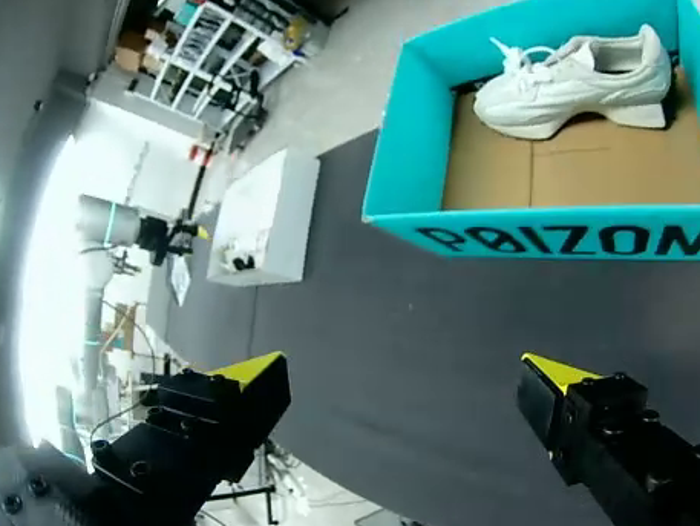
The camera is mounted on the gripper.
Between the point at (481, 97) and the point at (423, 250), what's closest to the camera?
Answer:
point at (481, 97)
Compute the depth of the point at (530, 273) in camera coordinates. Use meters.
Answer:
0.355
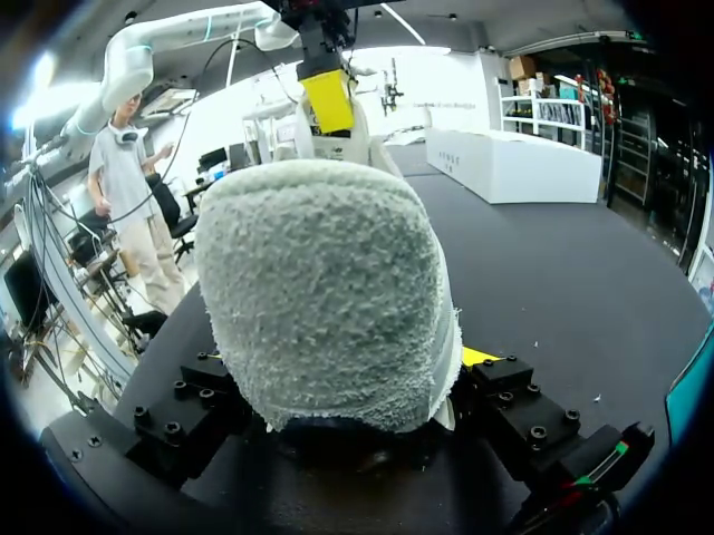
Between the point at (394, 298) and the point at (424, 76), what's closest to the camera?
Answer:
point at (394, 298)
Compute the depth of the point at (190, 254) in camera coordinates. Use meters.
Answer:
2.291
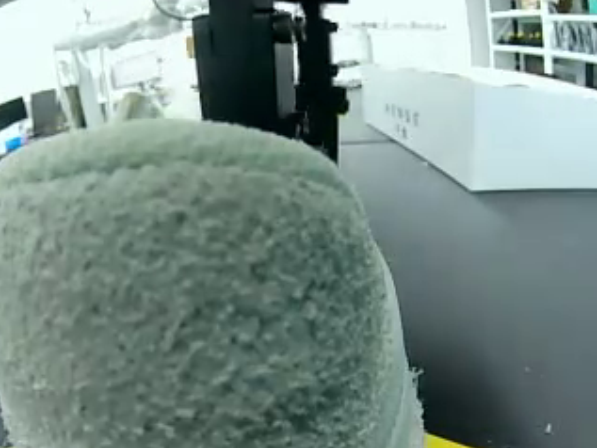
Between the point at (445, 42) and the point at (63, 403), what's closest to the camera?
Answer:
point at (63, 403)
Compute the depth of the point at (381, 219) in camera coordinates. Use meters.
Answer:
0.296
